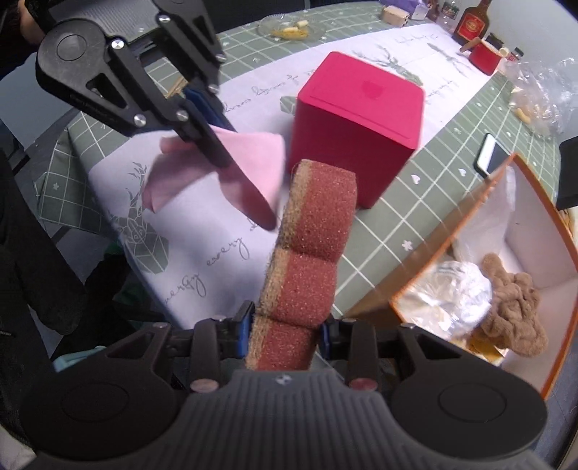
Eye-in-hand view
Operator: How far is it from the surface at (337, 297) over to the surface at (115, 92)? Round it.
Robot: 10 in
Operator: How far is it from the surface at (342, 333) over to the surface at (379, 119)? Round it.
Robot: 8 in
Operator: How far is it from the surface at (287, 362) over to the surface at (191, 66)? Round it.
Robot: 7 in
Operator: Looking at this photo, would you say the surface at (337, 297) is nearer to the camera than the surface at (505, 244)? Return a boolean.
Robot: true
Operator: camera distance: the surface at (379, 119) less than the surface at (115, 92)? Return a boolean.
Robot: false
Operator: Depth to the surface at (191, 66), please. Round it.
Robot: 5 in
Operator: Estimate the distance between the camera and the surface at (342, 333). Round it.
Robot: 4 in
